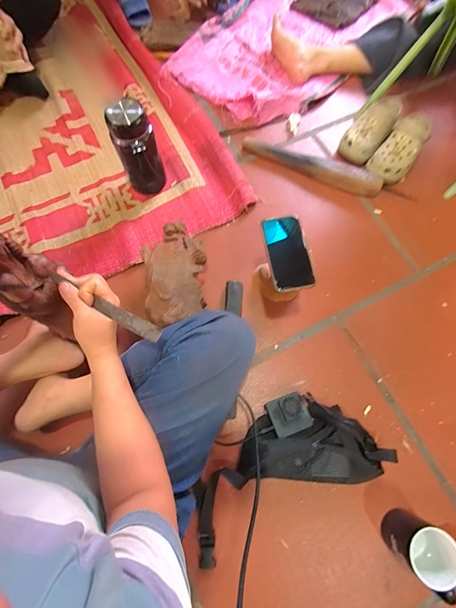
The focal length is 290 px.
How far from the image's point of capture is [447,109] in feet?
2.885

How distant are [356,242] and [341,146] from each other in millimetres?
271

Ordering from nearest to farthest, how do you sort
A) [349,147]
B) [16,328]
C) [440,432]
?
[440,432] < [16,328] < [349,147]

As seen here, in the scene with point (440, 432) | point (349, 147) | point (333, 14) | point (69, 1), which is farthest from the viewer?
point (69, 1)

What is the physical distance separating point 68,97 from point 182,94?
1.198 ft

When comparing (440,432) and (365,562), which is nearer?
(365,562)

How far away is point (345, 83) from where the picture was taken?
35.67 inches

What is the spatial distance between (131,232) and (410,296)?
709 mm

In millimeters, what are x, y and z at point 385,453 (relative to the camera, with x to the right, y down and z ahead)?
(304, 288, 560)

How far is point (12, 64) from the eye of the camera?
0.841m

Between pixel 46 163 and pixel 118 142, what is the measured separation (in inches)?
12.93

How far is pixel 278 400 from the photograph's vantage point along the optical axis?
58.5 cm

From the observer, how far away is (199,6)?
96.1cm

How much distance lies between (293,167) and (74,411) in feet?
2.522

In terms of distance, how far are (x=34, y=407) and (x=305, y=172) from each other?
2.679 feet

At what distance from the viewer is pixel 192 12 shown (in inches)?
38.55

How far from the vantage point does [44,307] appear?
41.2 centimetres

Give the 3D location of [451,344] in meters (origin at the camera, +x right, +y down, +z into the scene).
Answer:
(0.500, 0.091, 0.649)

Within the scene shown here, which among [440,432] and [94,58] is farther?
[94,58]

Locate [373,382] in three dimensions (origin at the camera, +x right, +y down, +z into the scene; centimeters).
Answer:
(31.8, 17.2, 63.4)

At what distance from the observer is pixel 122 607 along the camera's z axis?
0.580ft

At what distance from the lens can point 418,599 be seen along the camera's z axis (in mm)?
499

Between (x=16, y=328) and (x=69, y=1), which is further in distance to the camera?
(x=69, y=1)
